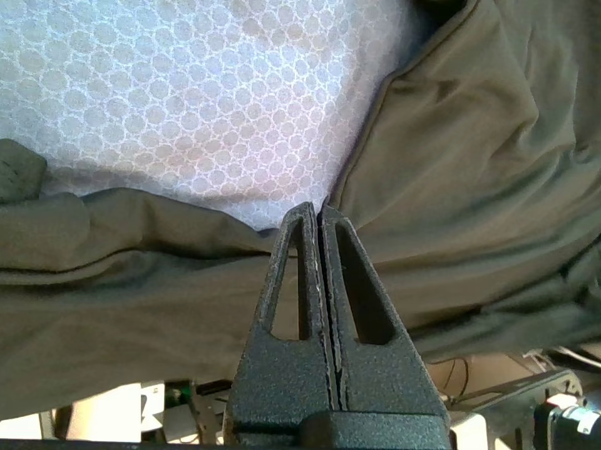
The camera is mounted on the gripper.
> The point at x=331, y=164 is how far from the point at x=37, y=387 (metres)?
0.164
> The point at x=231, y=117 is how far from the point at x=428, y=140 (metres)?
0.108
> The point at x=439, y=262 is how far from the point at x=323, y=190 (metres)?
0.106
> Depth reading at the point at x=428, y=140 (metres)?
0.216
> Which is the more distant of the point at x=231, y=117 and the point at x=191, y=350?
point at x=191, y=350
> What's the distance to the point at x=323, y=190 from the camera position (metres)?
0.209
